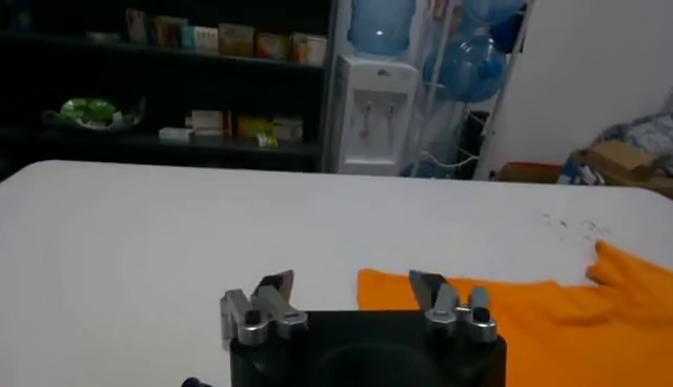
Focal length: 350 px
Q: Which is closer to the camera if you compare the T-shirt @ x=548, y=327 and the surface at x=142, y=180?
A: The T-shirt @ x=548, y=327.
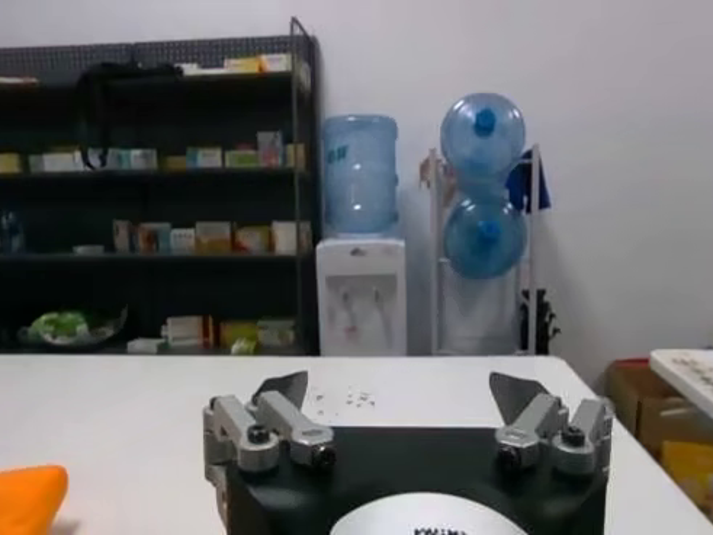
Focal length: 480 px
Q: Which is closer to the camera if you compare the surface at x=67, y=342 and the surface at x=376, y=272?
A: The surface at x=376, y=272.
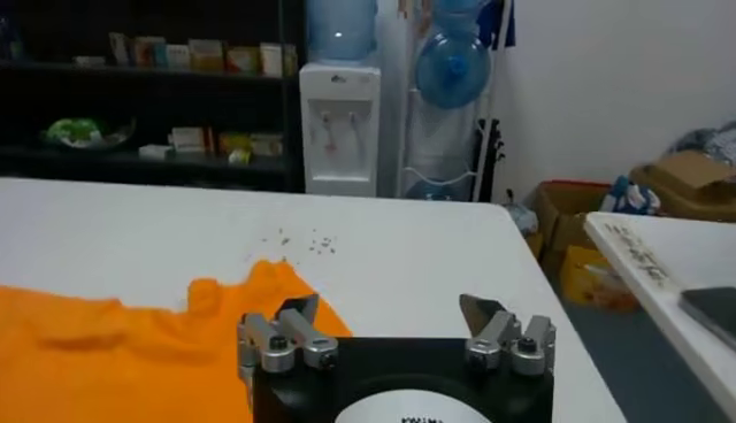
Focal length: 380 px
Q: Which is closer to the camera if you compare the T-shirt @ x=127, y=358 and the surface at x=17, y=307?
A: The T-shirt @ x=127, y=358.
